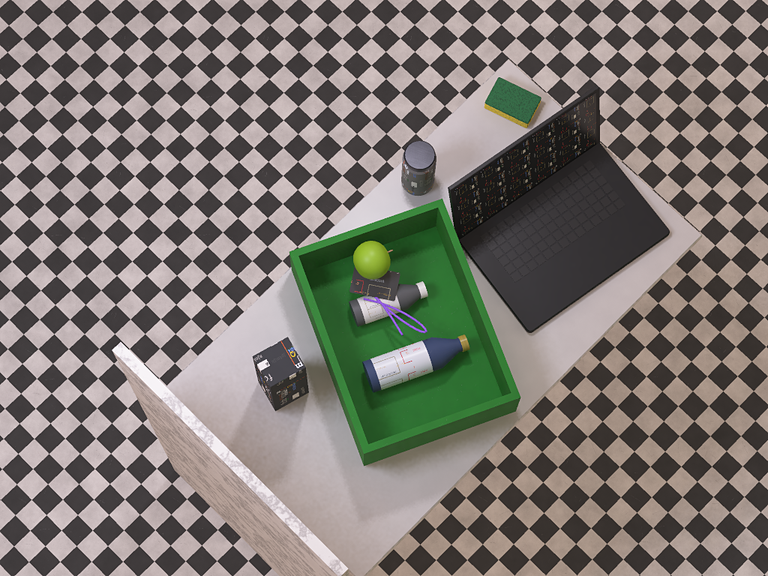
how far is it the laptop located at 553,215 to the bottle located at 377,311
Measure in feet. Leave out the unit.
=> 1.3
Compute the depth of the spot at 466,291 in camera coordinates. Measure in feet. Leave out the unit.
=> 11.8
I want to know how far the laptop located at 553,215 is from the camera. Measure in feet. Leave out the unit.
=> 12.1
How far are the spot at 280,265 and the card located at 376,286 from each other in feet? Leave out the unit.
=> 2.7
